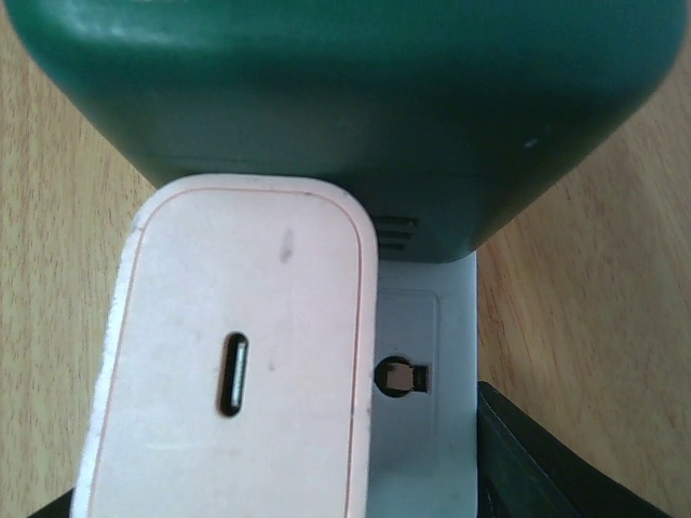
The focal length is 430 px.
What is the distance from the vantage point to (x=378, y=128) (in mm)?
39

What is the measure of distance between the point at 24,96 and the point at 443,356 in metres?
0.163

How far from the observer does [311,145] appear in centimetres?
4.2

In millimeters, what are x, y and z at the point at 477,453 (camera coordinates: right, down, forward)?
(20, 29, 61)

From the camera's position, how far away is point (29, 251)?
0.129 metres

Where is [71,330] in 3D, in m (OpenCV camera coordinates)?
(-0.078, 0.022, 0.121)

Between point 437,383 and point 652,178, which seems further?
point 652,178

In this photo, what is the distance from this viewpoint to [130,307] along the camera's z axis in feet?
0.141

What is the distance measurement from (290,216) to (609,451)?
0.102 meters

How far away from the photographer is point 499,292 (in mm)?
113

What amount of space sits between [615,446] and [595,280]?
4.1cm

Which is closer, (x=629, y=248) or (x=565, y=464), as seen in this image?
(x=565, y=464)

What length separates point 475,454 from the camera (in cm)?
6.1

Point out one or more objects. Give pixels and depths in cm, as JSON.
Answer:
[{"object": "white socket strip", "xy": [421, 378], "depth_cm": 8.3}]

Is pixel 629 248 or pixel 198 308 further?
pixel 629 248

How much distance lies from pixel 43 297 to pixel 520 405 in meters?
0.137

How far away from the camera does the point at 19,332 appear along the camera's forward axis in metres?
0.122

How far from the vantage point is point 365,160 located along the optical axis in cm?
4.4
